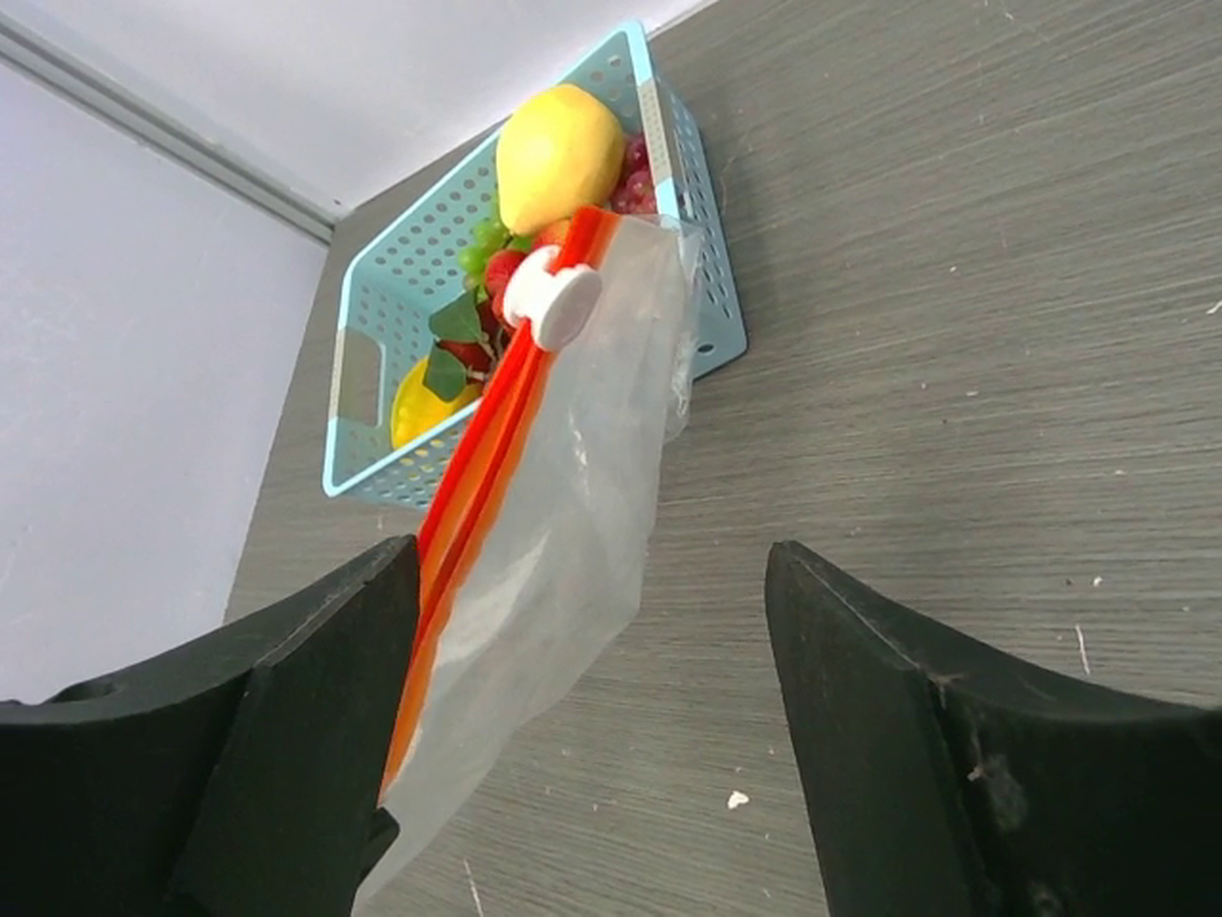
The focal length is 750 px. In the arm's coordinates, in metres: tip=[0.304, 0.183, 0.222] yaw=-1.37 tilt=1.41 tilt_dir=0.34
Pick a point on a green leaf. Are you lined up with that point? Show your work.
Green leaf: at (447, 373)
Spot straight below the gripper: (946, 703)
Gap right in the picture ≈ -0.213 m
Gap up in the picture ≈ 0.200 m
Picture right, in the arm's axes = (cos(yaw), sin(yaw)) = (cos(-1.37), sin(-1.37)) = (0.199, -0.980)
Picture up, in the arm's axes = (-sin(yaw), cos(yaw)) = (0.980, 0.199)
Move = gap right * picture right + gap up * picture up = -0.213 * (0.199, -0.980) + 0.200 * (0.980, 0.199) = (0.154, 0.249) m
New position = tip + move = (0.304, 0.183) + (0.154, 0.249) = (0.458, 0.432) m
Distance to move = sqrt(0.154^2 + 0.249^2) = 0.293 m
Lined up (within 0.02 m)? 0.293 >= 0.02, so no
